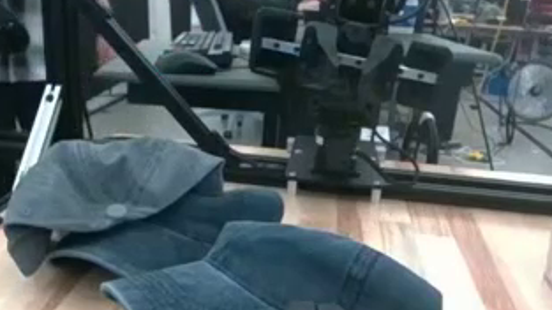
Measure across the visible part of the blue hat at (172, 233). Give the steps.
Physical span ≈ 17.0 cm
Opposite edges: (90, 262), (279, 197)
Apparent span = √((279 - 90)² + (262 - 197)²) = 200 px
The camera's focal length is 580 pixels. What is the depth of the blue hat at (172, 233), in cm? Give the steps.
Distance from the camera = focal length · physical span / apparent span = 580 · 17.0 / 200 = 49.3 cm
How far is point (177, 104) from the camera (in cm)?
73.4
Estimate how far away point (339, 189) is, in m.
0.742
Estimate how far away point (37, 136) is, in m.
0.710
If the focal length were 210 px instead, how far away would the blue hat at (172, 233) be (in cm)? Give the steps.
Distance from the camera = focal length · physical span / apparent span = 210 · 17.0 / 200 = 17.9 cm
